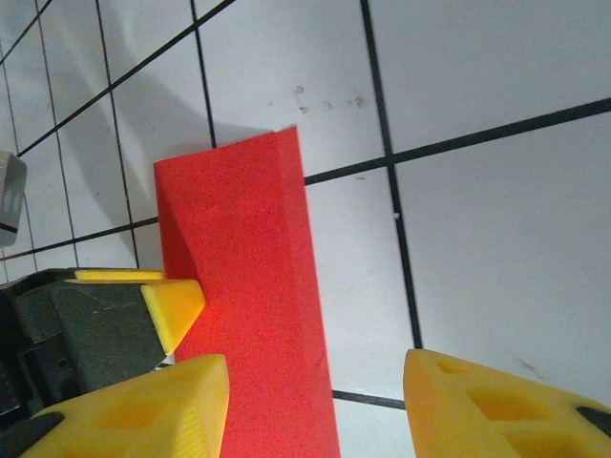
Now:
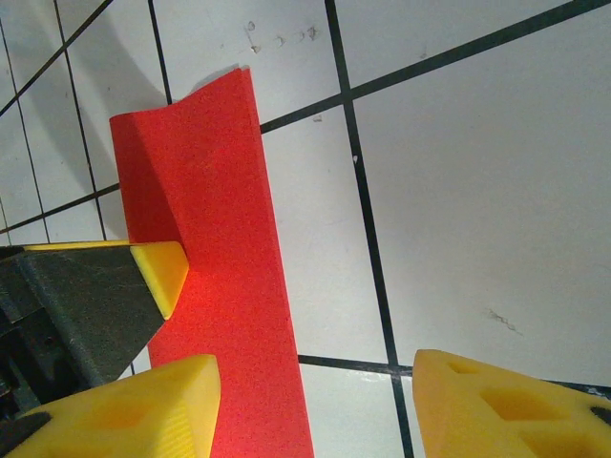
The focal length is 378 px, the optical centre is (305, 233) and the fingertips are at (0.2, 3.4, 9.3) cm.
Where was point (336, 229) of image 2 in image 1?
[375, 277]
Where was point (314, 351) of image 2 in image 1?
[349, 387]
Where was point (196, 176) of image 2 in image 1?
[235, 218]
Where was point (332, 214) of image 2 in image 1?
[371, 263]
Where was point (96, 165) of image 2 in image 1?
[134, 199]
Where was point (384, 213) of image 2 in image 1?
[423, 266]
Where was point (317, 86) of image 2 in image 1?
[362, 148]
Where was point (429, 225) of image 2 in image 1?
[465, 280]
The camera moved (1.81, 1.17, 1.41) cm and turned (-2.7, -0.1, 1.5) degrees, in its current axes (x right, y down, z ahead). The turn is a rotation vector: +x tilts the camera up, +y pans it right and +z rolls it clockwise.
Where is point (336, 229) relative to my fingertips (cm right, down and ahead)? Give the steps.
Same point in image 1: (375, 277)
Lens distortion: small
Without the rotation = (375, 277) rotated by (2.7, 0.1, -1.5) degrees = (376, 257)
Disparity in x = 376 - 336 = 40 px
Pixels from centre = 376 - 305 = 71 px
Depth = (focal length * move right - pixels from centre * move ahead) / disparity = (378 * 1.81 - 71 * 1.41) / 40 = (684.18 - 100.11) / 40 = 584.07 / 40 = 14.6 cm
Right of the camera = (x - centre x) * depth / focal length = (336 - 305) * 14.6 / 378 = 1.2 cm
Down from the camera = (y - centre y) * depth / focal length = (229 - 233) * 14.6 / 378 = -0.2 cm
Offset = (right, down, depth) - fingertips = (1.2, -0.2, 14.6) - (0.2, 3.4, 9.3) = (1.0, -3.6, 5.3) cm
Is that point where the fingertips would close? no
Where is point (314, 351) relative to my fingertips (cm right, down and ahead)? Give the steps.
Same point in image 1: (349, 387)
Lens distortion: small
Without the rotation = (349, 387) rotated by (2.7, 0.1, -1.5) degrees = (353, 365)
Disparity in x = 353 - 314 = 39 px
Pixels from centre = 353 - 305 = 48 px
Depth = (focal length * move right - pixels from centre * move ahead) / disparity = (378 * 1.81 - 48 * 1.41) / 39 = (684.18 - 67.68) / 39 = 616.5 / 39 = 15.8 cm
Right of the camera = (x - centre x) * depth / focal length = (314 - 305) * 15.8 / 378 = 0.4 cm
Down from the camera = (y - centre y) * depth / focal length = (351 - 233) * 15.8 / 378 = 4.9 cm
Offset = (right, down, depth) - fingertips = (0.4, 4.9, 15.8) - (0.2, 3.4, 9.3) = (0.2, 1.5, 6.5) cm
Is that point where the fingertips would close? no
